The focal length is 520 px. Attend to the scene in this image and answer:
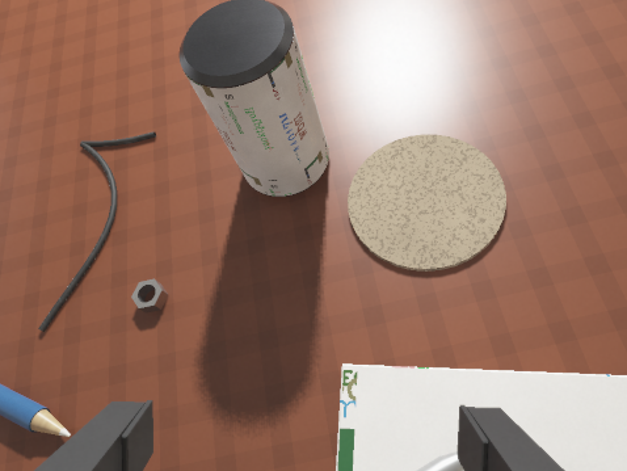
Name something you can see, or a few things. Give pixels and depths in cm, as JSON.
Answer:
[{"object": "marker", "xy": [19, 408], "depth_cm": 32.7}, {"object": "nut", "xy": [144, 290], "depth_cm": 35.9}, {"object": "can", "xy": [257, 93], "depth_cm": 27.9}, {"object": "coaster", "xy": [426, 202], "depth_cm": 34.7}]

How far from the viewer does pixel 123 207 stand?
401mm

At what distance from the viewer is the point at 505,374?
202 millimetres

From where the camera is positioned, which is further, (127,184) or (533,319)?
(127,184)

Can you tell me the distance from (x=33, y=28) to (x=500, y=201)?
0.486 m

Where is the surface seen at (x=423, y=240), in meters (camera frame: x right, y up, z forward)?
(0.071, -0.003, 0.335)

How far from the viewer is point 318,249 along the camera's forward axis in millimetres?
352

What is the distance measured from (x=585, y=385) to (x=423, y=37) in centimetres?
31.1

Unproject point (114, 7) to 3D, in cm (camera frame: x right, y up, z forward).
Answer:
(-19.8, 22.7, 51.6)

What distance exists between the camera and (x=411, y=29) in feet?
1.393

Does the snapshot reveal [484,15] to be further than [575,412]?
Yes

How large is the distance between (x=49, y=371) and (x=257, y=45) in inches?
10.01

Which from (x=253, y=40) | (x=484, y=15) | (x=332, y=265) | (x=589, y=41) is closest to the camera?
(x=253, y=40)

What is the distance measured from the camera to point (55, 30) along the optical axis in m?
0.518

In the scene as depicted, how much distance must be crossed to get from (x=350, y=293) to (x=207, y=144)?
0.565 feet

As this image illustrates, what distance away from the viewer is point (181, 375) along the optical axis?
331 millimetres

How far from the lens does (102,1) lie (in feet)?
1.719

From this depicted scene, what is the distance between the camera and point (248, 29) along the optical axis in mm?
282
